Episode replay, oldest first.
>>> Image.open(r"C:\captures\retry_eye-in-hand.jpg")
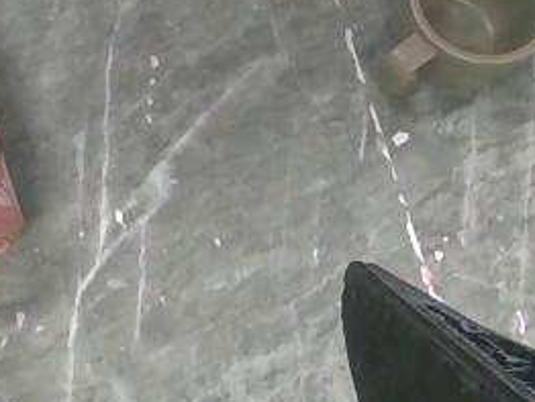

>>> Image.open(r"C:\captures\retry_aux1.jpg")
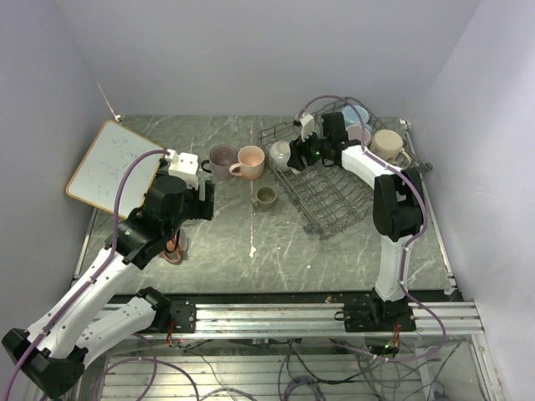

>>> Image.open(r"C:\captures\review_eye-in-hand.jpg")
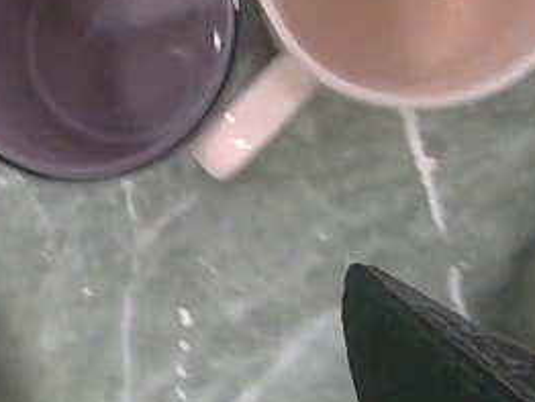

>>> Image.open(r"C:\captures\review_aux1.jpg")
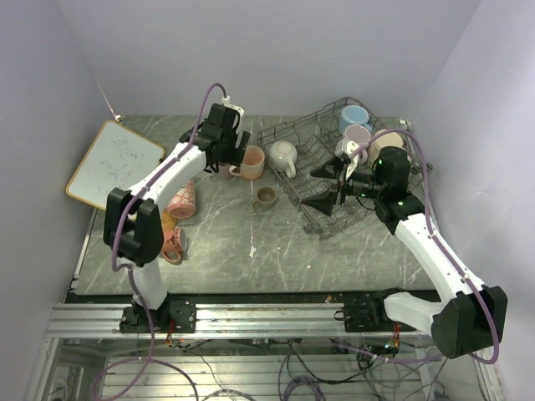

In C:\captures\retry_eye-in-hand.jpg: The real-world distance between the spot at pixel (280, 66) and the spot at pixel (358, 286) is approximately 28 centimeters.
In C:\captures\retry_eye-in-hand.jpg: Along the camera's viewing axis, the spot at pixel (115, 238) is 38 centimeters out.
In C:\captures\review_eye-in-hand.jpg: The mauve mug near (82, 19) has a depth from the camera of 29 centimeters.
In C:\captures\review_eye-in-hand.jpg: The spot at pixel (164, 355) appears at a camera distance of 31 centimeters.
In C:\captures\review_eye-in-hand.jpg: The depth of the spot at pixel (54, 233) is 31 centimeters.
